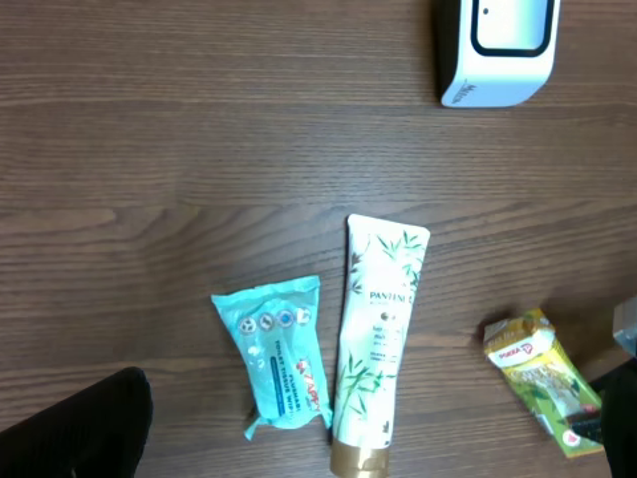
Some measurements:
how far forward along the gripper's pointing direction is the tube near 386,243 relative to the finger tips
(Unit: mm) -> 264 mm
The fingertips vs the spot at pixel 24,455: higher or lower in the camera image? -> higher
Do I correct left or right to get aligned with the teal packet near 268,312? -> left
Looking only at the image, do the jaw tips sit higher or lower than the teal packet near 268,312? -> lower
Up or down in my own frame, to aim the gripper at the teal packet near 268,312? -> down
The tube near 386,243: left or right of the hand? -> right
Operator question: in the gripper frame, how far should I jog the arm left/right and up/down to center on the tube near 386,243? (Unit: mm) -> 15 mm to the right / 95 mm down
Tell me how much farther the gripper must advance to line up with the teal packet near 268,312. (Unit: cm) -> 21.3 cm
